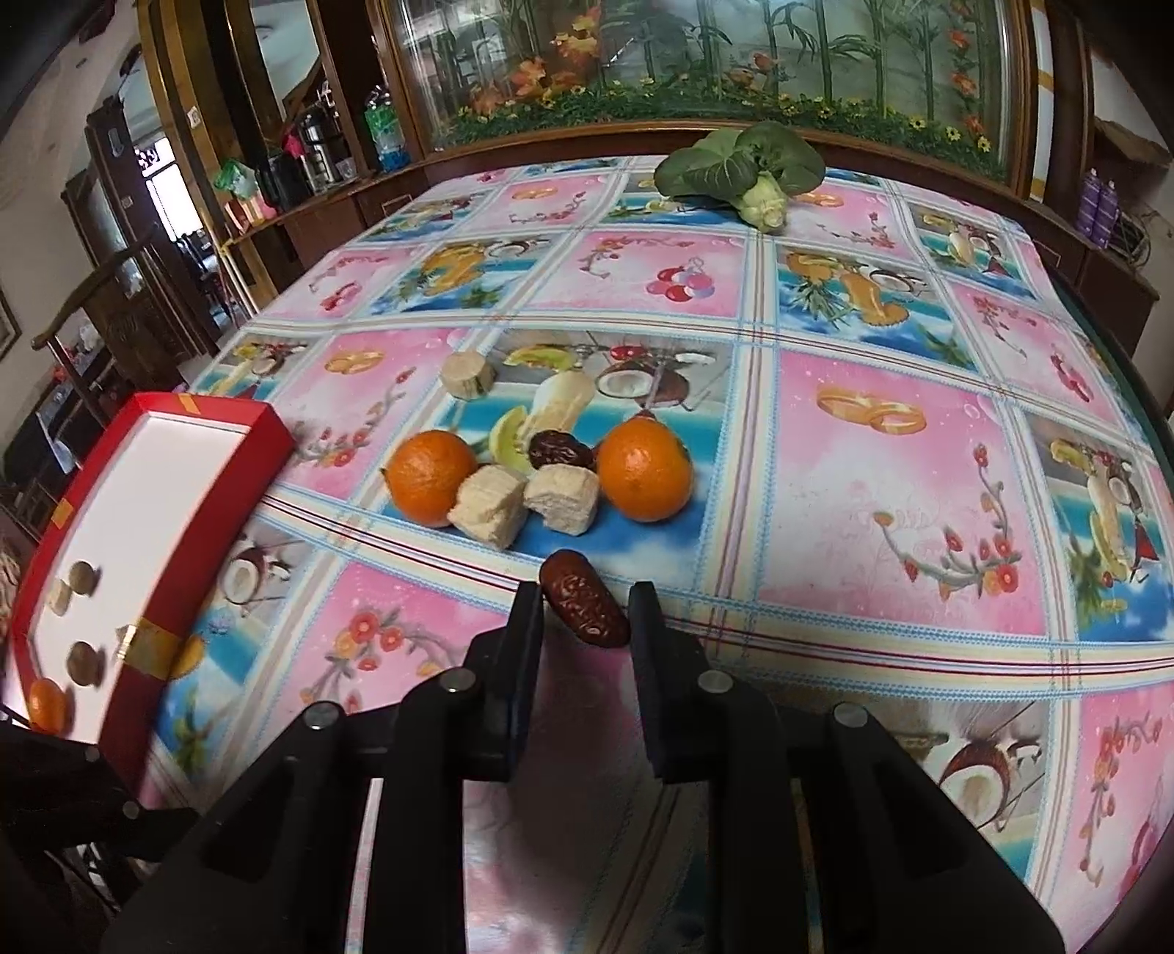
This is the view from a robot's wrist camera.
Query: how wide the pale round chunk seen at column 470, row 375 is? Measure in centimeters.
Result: 2.4 cm
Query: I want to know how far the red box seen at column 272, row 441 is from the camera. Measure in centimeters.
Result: 19.0 cm
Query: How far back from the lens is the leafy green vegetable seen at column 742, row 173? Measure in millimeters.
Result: 266 mm
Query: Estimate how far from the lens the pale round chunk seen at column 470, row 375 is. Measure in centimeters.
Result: 19.6 cm
